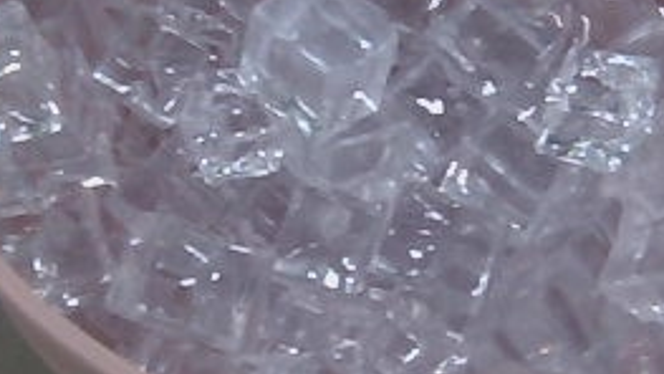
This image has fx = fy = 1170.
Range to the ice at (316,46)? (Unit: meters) 0.243 m
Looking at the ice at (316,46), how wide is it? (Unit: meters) 0.032 m
